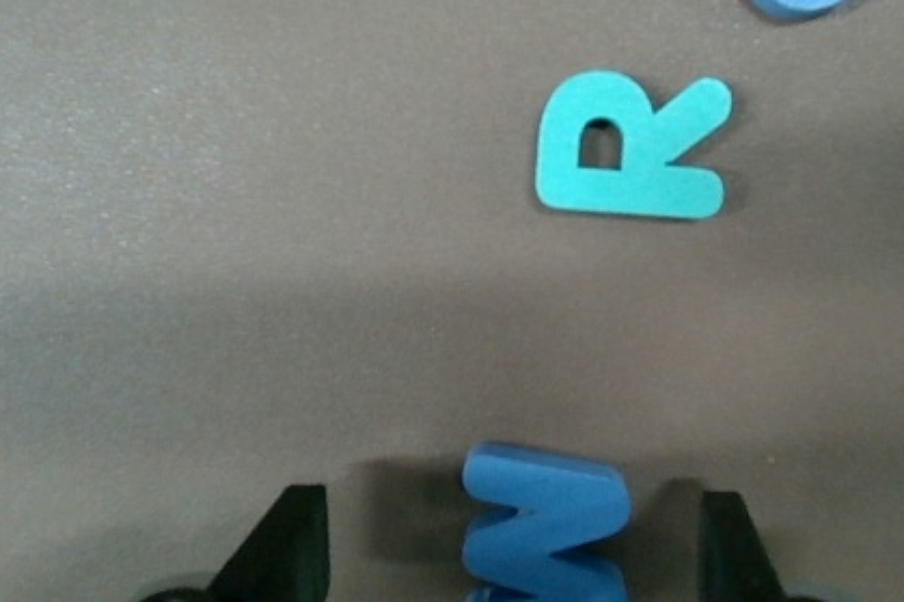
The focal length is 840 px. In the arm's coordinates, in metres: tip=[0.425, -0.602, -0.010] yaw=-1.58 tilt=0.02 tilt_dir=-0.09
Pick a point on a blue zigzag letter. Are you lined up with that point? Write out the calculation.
Blue zigzag letter: at (551, 590)
Where the gripper would land: (513, 547)
Error right in the image ≈ 0.008 m
Error up in the image ≈ -0.004 m
Image right, in the arm's axes = (cos(yaw), sin(yaw)) = (cos(-1.58), sin(-1.58)) = (-0.009, -1.000)
Image up, in the arm's axes = (-sin(yaw), cos(yaw)) = (1.000, -0.009)
Move = error right × image right + error up × image up = 0.008 × (-0.009, -1.000) + (-0.004) × (1.000, -0.009) = (-0.004, -0.008) m
Goal = tip + move = (0.425, -0.602) + (-0.004, -0.008) = (0.421, -0.610) m
Length of the move = √((-0.004)² + (-0.008)²) = 0.009 m
Lined up (within 0.02 m)? 0.009 < 0.02, so yes
